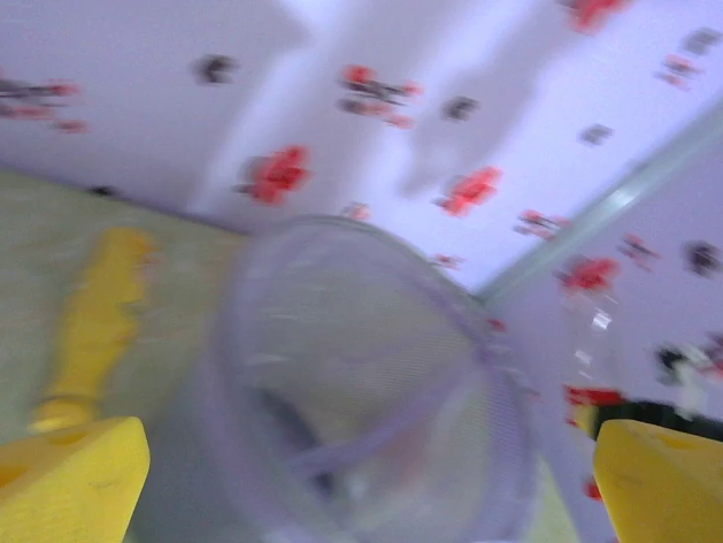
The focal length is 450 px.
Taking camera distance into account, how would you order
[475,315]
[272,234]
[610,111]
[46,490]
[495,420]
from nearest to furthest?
[46,490], [272,234], [495,420], [475,315], [610,111]

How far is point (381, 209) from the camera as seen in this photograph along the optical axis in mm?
765

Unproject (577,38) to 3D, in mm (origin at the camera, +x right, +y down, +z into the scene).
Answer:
(290, -313, 599)

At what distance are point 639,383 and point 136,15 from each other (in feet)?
3.01

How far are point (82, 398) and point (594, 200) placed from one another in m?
0.90

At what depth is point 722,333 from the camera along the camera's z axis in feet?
2.33

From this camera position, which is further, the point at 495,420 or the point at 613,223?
the point at 613,223

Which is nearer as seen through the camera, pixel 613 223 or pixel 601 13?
pixel 601 13

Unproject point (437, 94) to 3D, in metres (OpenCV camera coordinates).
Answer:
(0.104, -0.242, 0.616)

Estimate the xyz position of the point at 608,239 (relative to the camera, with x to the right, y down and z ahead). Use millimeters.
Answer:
(486, -62, 879)

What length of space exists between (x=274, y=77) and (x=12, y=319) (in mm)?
381

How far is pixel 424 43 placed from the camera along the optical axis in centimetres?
55.5

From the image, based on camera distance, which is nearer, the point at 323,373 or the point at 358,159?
the point at 323,373

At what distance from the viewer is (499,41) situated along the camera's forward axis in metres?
0.58

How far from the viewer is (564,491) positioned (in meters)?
0.85

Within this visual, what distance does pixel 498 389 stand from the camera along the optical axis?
1.262 feet

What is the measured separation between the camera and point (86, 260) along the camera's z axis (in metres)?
0.52

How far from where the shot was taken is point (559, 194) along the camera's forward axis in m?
0.85

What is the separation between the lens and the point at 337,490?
1.607 feet

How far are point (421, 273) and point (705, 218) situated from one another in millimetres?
641

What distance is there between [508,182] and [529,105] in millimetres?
151

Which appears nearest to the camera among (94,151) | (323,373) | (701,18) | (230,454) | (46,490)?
(46,490)

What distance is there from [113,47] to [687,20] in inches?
29.07
